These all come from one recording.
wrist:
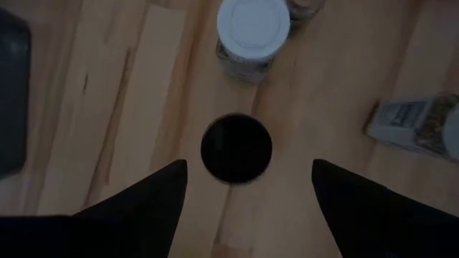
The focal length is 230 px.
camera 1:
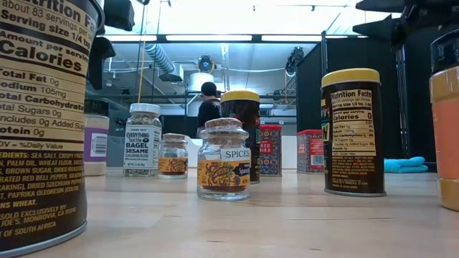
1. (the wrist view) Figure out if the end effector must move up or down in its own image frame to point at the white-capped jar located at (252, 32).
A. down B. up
B
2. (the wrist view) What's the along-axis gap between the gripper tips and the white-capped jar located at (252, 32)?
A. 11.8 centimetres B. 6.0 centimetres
B
